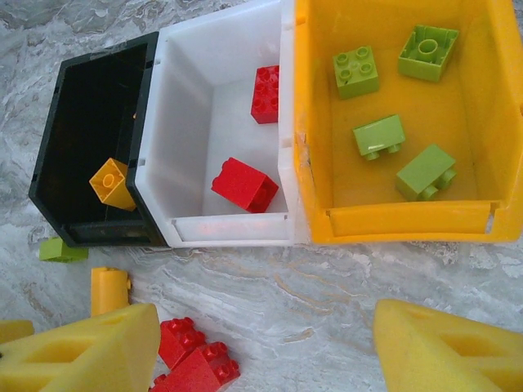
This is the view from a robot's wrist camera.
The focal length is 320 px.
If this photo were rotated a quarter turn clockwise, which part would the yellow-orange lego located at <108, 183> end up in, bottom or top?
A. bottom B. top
B
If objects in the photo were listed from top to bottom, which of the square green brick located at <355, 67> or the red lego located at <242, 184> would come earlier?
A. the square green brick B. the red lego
A
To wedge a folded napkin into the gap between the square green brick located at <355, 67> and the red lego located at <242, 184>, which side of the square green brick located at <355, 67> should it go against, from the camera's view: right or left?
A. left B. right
A
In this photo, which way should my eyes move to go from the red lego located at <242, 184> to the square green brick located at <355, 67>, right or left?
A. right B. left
A
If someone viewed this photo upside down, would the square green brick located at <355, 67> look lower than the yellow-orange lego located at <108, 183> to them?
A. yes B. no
A
